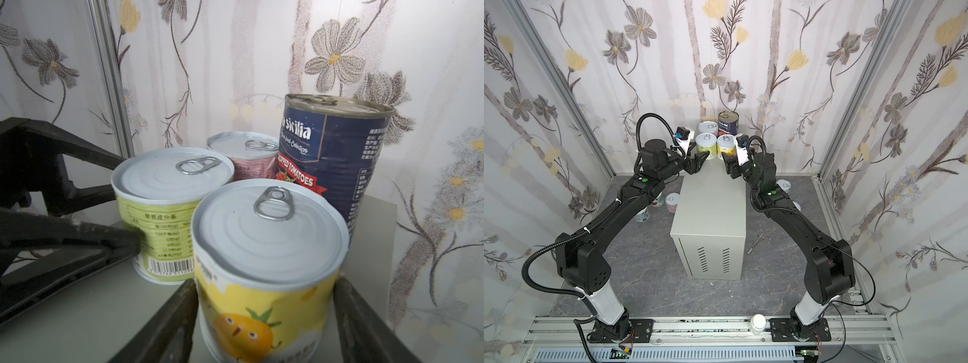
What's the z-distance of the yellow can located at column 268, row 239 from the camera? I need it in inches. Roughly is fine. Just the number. 4
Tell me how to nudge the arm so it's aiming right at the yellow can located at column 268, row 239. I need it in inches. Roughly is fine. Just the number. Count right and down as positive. 0, -1
